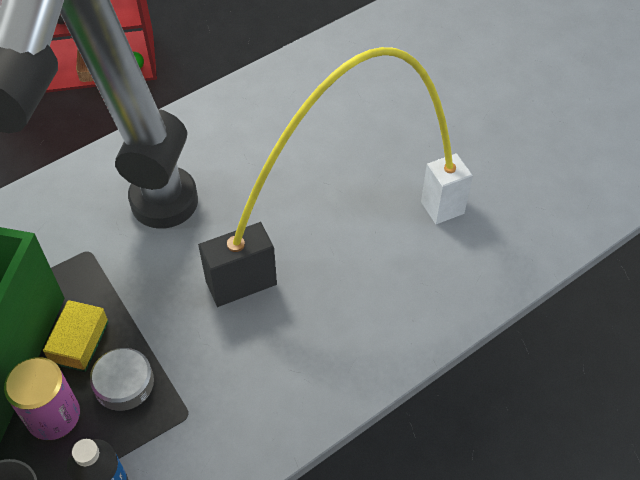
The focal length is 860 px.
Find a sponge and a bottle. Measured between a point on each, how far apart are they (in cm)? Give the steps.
Sponge: at (76, 335), depth ≈ 122.6 cm
Bottle: at (94, 461), depth ≈ 104.0 cm
Offset across the image ≈ 15.2 cm
Depth offset = 122.6 − 104.0 = 18.6 cm
Distance = √(offset across the image² + depth offset²) = √(15.2² + 18.6²) = 24.0 cm
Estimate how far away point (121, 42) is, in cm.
113.4
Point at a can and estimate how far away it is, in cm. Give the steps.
Position in the image: (122, 379)
Opposite edges: (94, 393), (149, 365)
Span in the image = √((149 − 94)² + (393 − 365)²) = 62 px
Real span ≈ 8.3 cm
Depth = focal length × real span ÷ span in the image = 860 × 8.3 ÷ 62 = 115.1 cm
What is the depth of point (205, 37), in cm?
272.9
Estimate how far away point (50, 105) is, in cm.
255.6
